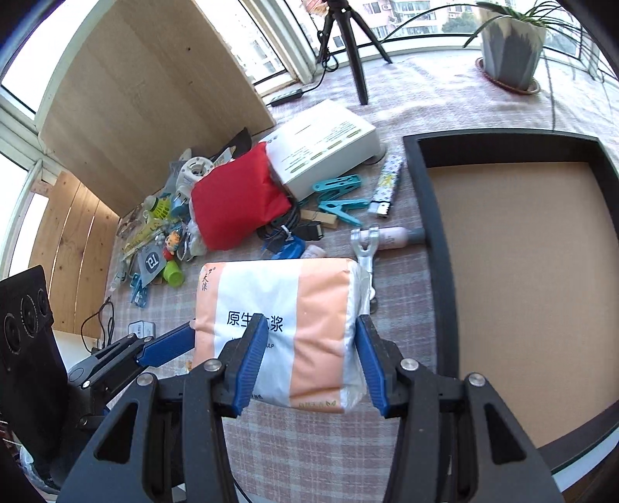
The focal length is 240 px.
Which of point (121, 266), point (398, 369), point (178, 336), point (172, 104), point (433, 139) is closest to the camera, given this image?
point (398, 369)

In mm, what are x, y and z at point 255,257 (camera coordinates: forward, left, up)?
(286, 67, -1)

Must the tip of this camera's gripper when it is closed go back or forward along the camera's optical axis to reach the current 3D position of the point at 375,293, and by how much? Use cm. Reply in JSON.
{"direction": "forward", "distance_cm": 8.7}

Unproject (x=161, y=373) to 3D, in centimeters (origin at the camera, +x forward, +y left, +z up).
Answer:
(29.6, 24.1, -18.8)

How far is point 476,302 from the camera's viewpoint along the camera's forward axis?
17.3cm

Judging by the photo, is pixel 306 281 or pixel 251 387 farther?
pixel 306 281

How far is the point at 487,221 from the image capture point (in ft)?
0.619

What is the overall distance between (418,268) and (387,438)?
0.166m

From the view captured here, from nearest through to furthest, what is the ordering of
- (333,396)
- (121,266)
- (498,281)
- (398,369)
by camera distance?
1. (398,369)
2. (333,396)
3. (498,281)
4. (121,266)

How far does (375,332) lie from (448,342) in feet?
0.258

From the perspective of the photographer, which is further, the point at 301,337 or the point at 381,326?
the point at 381,326

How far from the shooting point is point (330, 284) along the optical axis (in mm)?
114

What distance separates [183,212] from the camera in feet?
1.146

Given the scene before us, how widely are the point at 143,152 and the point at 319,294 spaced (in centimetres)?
50.9

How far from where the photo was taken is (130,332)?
32.2 cm

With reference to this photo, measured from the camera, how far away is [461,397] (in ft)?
0.201

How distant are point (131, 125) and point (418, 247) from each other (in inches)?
21.08

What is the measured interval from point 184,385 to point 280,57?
0.515 meters

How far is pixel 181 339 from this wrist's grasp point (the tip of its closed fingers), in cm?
9.4

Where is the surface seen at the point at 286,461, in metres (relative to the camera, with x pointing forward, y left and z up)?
(0.189, 0.027, -0.225)

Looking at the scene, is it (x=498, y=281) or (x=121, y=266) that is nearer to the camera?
(x=498, y=281)

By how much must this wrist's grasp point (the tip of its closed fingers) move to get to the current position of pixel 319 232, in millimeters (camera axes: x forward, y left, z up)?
(102, -8, 60)

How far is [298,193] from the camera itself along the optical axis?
0.861ft

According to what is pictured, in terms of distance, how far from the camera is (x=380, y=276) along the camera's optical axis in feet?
0.724

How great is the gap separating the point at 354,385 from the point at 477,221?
19.6cm

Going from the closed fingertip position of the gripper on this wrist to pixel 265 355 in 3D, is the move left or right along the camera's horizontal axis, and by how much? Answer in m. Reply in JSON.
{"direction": "left", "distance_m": 0.025}

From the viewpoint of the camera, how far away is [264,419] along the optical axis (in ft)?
0.705
